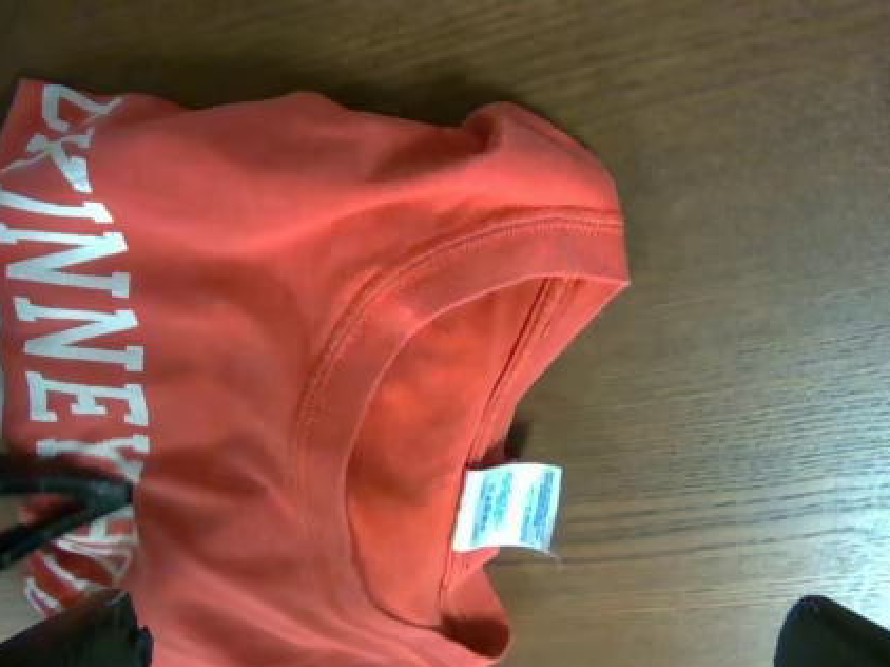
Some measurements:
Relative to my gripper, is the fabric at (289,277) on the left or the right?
Left
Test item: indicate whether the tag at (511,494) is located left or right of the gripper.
Right
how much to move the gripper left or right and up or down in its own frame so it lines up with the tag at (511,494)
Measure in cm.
Right by 1.8 centimetres, then down by 7.5 centimetres
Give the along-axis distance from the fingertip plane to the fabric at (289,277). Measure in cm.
15.8 centimetres
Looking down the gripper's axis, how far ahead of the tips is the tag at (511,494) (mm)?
143 millimetres
